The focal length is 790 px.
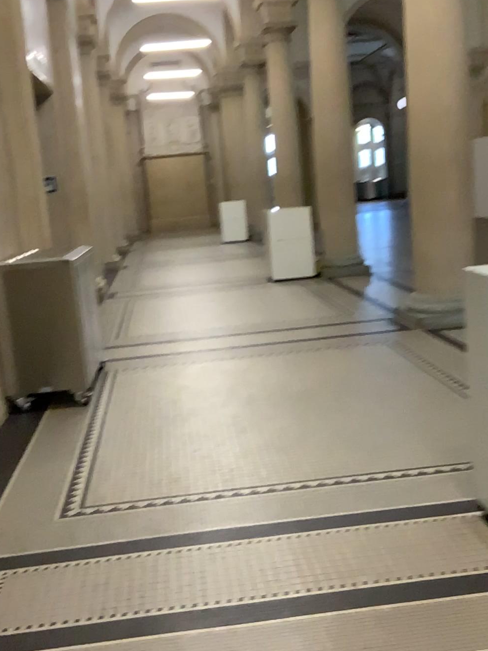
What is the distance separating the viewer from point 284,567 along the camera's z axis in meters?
2.91

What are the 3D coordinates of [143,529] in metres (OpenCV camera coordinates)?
(-0.42, 0.86, 3.32)

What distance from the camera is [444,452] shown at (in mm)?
3921

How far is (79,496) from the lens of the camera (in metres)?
3.73

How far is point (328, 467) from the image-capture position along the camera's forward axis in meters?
3.86

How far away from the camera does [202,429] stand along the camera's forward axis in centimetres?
455

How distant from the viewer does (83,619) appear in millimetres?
2660

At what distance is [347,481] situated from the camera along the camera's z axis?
144 inches

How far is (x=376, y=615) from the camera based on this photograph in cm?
248

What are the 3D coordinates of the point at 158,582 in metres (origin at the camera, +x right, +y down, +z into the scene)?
(-0.31, 0.93, 2.87)

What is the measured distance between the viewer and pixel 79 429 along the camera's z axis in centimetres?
474

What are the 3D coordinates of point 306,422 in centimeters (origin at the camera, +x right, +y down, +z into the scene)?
(36, 55, 453)
